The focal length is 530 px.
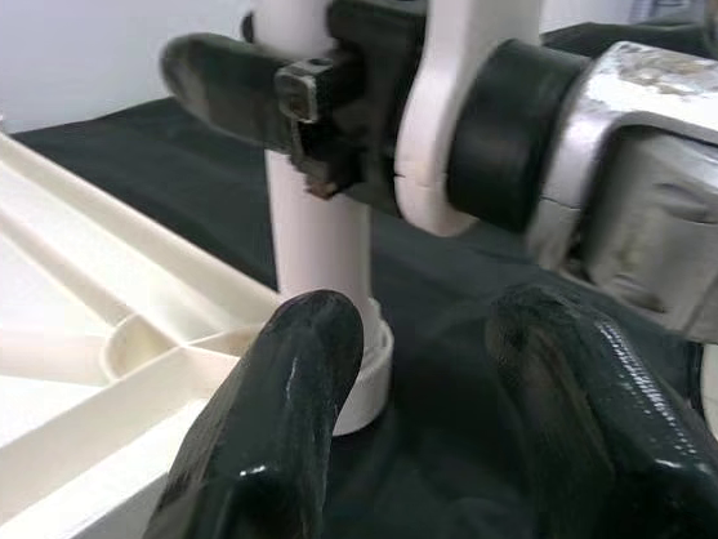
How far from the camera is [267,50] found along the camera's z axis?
0.472 ft

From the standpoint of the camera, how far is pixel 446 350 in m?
0.253

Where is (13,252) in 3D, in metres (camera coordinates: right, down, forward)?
(-0.200, -0.010, 0.314)

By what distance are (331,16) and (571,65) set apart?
0.195 feet

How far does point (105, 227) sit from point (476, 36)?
0.893ft

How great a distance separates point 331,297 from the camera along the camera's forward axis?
94mm

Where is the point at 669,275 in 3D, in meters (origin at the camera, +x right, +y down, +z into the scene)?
(0.063, 0.001, 0.105)

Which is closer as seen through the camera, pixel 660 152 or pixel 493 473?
pixel 660 152

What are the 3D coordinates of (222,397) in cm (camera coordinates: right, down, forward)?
(-1.7, 1.7, 6.9)

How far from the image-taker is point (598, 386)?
0.062 m

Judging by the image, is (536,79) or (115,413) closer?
(536,79)

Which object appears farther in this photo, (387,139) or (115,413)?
(115,413)

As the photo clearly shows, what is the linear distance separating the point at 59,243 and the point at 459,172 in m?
0.261

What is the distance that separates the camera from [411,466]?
199 mm

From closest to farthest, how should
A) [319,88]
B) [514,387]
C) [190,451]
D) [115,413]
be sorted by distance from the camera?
[190,451], [514,387], [319,88], [115,413]

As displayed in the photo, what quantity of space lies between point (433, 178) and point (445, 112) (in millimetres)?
15

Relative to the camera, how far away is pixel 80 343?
0.749ft

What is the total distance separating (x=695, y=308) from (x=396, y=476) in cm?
12.7

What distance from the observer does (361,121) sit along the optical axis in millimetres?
134

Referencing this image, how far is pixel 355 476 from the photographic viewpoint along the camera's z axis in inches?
7.76

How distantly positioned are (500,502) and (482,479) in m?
0.011

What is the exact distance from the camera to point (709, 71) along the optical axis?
0.100 metres

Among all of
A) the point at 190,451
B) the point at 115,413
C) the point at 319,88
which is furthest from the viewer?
the point at 115,413
